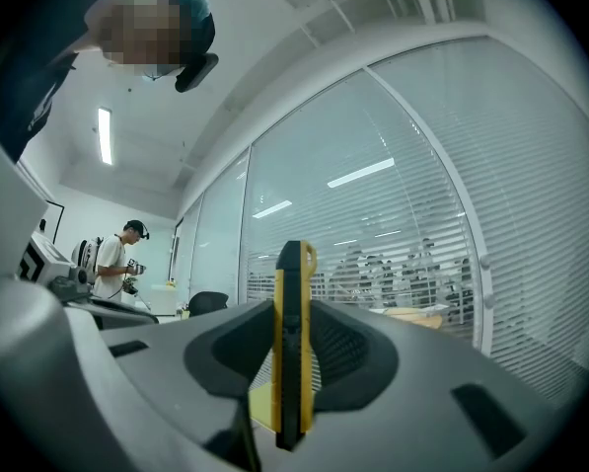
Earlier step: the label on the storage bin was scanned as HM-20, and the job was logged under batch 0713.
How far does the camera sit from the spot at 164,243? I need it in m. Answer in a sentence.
The depth at the spot at 164,243 is 2.78 m.
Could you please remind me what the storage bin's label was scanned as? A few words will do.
HM-20
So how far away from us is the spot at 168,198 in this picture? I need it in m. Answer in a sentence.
The depth of the spot at 168,198 is 2.91 m.
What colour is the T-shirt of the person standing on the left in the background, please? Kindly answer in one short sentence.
The T-shirt is white.
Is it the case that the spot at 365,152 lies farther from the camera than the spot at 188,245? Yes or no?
No
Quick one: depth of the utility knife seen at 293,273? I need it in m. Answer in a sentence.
The depth of the utility knife seen at 293,273 is 0.12 m.
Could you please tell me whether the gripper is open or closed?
Closed around an object
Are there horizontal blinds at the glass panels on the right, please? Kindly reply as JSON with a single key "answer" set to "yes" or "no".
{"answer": "yes"}
